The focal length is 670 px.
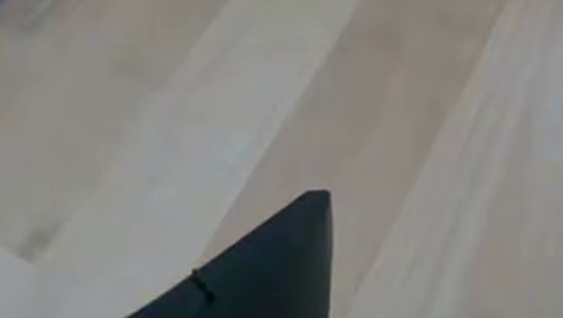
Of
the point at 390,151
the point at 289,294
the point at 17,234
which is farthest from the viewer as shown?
the point at 17,234

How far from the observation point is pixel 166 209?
0.210 metres

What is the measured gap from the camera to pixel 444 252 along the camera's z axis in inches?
7.11

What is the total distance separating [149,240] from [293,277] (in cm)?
13.3

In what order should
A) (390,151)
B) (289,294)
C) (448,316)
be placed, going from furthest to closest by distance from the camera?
(390,151) → (448,316) → (289,294)

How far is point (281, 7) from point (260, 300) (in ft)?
0.584

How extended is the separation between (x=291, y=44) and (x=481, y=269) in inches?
3.91

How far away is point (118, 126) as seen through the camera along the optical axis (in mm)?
229

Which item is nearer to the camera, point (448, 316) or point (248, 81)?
point (448, 316)

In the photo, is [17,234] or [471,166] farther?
[17,234]

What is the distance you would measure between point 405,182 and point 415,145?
13 mm

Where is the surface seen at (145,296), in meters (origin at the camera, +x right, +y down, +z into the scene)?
(-0.037, 0.038, 0.199)

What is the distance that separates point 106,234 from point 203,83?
5.6 cm

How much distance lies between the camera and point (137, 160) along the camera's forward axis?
0.222m

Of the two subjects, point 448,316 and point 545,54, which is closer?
point 448,316

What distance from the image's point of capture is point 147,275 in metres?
0.202

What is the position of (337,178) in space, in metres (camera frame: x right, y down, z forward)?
(0.017, 0.006, 0.200)

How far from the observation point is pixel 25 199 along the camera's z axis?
0.740 feet

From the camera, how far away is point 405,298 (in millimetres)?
178

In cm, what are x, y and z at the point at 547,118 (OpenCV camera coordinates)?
(7.9, -1.2, 18.9)

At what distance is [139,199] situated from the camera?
214 millimetres

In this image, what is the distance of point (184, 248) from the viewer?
0.202 meters

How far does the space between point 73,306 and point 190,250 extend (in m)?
0.036
